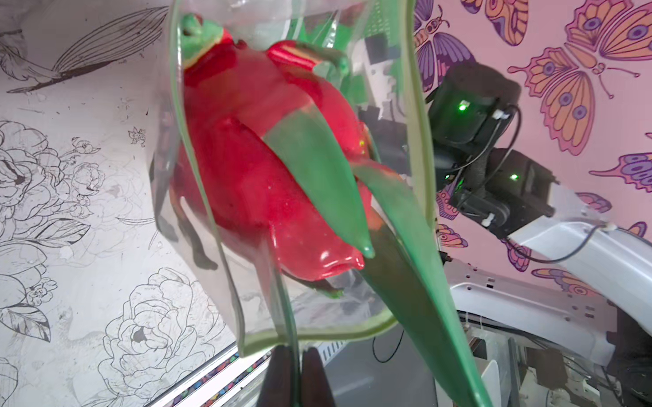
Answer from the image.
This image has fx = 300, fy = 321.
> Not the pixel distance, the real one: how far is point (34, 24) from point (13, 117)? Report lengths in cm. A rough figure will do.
Approximately 9 centimeters.
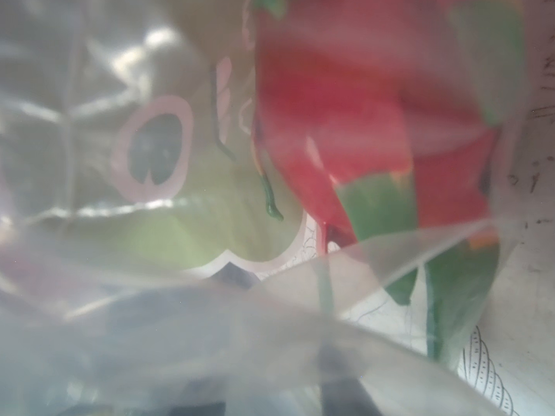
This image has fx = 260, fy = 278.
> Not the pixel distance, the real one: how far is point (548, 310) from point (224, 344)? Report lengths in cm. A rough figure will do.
Approximately 14 centimeters.
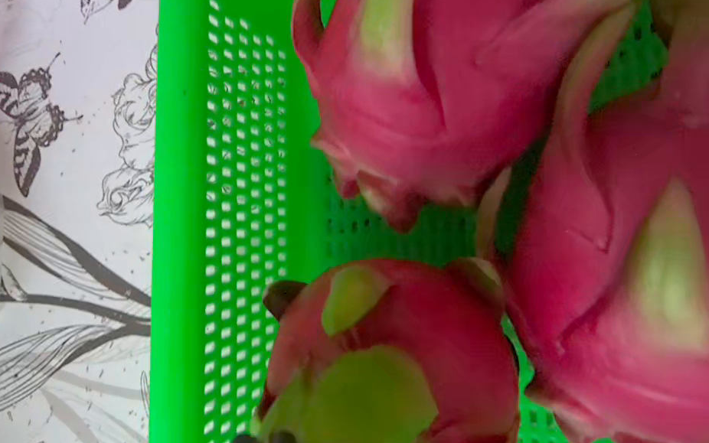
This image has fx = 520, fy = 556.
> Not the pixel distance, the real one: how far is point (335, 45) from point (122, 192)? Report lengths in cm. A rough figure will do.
Approximately 19 centimeters.
